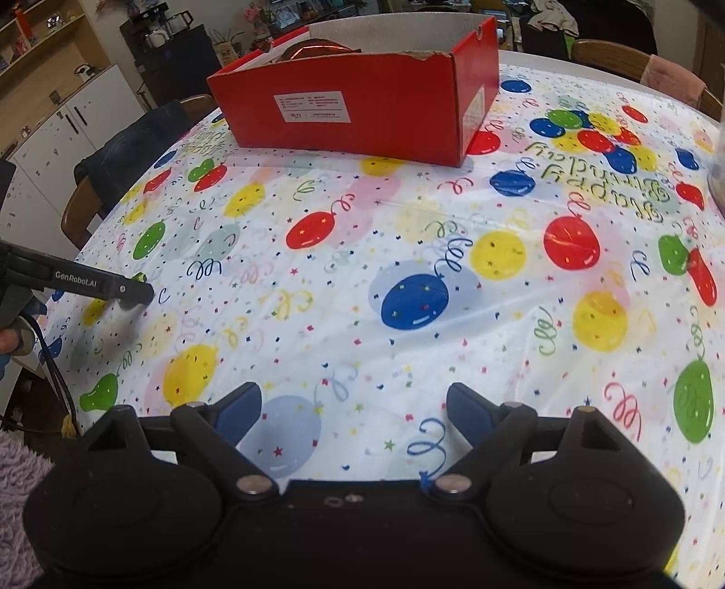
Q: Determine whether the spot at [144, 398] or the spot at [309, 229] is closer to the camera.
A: spot at [144, 398]
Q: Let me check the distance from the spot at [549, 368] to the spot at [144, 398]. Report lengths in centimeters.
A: 27.1
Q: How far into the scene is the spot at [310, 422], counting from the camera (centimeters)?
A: 17.9
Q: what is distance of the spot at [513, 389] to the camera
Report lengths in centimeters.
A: 16.2
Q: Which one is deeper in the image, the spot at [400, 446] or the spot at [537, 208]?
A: spot at [537, 208]
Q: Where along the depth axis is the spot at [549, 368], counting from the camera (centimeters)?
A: 16.2
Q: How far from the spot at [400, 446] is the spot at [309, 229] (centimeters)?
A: 17.8
